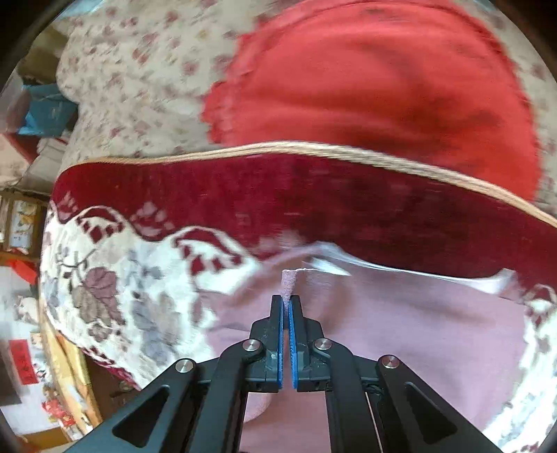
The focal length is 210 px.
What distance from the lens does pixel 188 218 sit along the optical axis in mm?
287

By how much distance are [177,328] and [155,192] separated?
0.22m

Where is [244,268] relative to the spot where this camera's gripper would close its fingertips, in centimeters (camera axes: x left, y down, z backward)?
(4.3, -1.0, -12.2)

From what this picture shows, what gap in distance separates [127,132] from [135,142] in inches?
1.38

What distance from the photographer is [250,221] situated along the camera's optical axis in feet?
0.70

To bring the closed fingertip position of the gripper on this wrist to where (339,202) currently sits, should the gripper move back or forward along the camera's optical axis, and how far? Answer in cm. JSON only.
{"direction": "forward", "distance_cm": 2.3}

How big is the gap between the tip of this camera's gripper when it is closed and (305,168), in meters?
0.10

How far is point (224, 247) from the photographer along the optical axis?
0.26 m

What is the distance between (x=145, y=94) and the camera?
0.25 metres

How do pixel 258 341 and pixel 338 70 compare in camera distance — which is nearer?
pixel 258 341

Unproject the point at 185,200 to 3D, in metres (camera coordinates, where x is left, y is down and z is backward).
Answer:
(0.135, -0.066, -0.280)

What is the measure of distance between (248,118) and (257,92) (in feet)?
0.09

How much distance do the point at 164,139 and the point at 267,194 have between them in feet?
0.99

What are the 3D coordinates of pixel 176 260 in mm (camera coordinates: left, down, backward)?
(153, 20, -292)

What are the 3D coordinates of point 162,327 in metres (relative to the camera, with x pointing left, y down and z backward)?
(0.180, 0.123, -0.278)

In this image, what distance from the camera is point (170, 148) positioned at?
1.129 ft

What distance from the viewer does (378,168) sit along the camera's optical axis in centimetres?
13.1

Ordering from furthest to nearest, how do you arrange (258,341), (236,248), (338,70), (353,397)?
(236,248), (338,70), (258,341), (353,397)

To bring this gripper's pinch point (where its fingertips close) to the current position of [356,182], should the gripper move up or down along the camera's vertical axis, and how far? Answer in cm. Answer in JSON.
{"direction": "up", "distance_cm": 8.2}

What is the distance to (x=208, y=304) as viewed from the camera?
0.853ft

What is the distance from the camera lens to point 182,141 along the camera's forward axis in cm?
32.9

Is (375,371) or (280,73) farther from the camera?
(280,73)

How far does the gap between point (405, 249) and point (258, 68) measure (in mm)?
192

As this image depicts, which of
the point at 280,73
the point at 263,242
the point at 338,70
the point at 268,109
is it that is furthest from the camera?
the point at 263,242

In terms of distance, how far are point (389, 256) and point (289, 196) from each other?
0.10 m

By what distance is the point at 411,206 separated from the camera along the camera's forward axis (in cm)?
13.1

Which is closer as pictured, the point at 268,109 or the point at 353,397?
the point at 353,397
